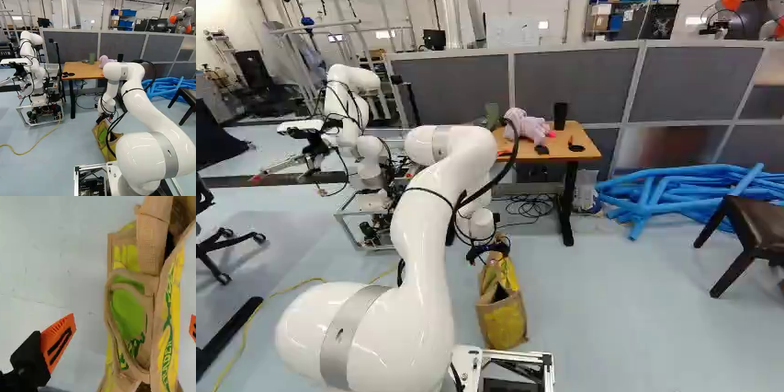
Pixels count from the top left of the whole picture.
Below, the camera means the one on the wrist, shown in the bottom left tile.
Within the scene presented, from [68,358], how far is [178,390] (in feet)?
1.30

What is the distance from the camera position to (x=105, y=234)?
446mm

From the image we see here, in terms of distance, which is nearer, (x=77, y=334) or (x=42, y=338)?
(x=42, y=338)

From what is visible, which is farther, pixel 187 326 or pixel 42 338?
pixel 187 326

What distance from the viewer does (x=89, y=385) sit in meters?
0.58

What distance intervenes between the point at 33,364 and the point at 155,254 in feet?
0.55

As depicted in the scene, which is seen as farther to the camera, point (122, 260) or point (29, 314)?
point (29, 314)

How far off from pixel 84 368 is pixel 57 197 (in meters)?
0.58

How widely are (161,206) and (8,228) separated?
0.50 metres

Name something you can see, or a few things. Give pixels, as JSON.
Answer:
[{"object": "bag", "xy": [173, 318]}]

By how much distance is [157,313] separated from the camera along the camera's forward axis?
0.18m

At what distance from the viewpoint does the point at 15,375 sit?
0.392 feet

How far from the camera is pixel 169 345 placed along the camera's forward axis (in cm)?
26.0

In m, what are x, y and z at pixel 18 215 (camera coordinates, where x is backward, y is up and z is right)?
(-0.492, 0.241, -0.236)

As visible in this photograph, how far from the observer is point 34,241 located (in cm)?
50.2

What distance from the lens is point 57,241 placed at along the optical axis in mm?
485

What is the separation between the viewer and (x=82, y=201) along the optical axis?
439 millimetres

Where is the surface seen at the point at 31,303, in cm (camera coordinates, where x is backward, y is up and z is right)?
(-55.6, -3.1, -21.9)
